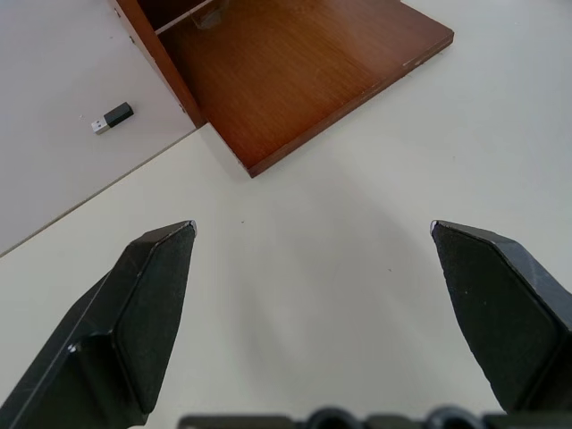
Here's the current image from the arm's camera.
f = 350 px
[request] Give me the difference in range between the spot at (295, 189) and the spot at (462, 244), the first being farther. Use m. Answer in a sentence.
[reply] The spot at (295, 189) is 0.121 meters farther back.
[request] What distance separates the spot at (250, 164) from the spot at (106, 380), in m? Tell me briefly.
[reply] Just about 0.166 meters.
[request] Are the camera and the spot at (250, 164) less than 0.3 meters apart?
[reply] yes
[request] I'm wondering how far the spot at (295, 189) is from the spot at (255, 154). Use m. Answer in a sentence.
[reply] I'd say 0.035 meters.
[request] Which of these two is further from the camera: the spot at (256, 54), the spot at (323, 264)? Answer in a sentence.
[reply] My answer is the spot at (256, 54).
[request] Along the viewing direction, how far away is the spot at (255, 154), in m? Answer in a sentence.
[reply] Its depth is about 0.220 meters.
